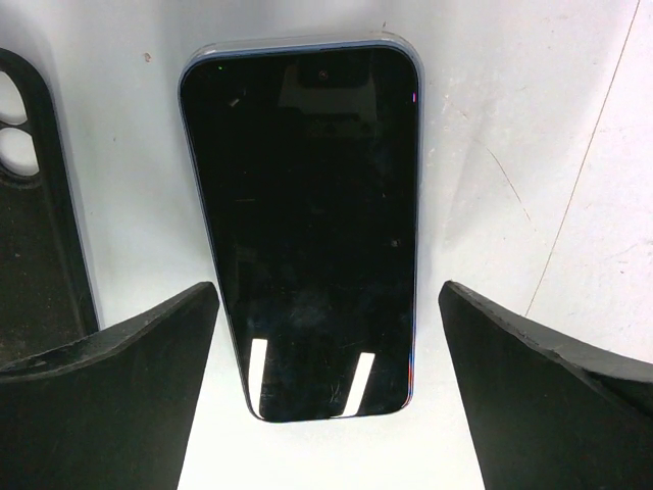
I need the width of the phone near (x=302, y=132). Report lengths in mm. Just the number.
72
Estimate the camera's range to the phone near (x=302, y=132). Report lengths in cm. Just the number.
12.5
